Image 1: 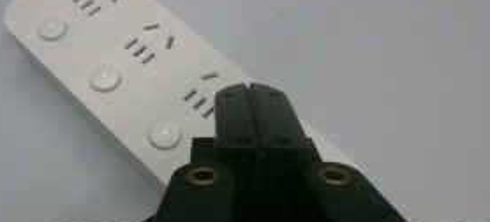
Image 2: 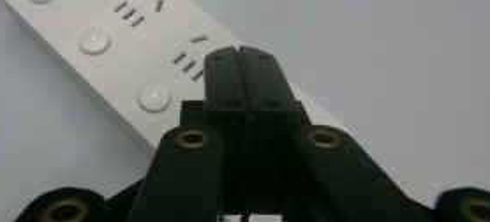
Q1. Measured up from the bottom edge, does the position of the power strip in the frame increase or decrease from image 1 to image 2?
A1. increase

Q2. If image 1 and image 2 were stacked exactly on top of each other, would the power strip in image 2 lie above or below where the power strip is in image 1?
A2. above

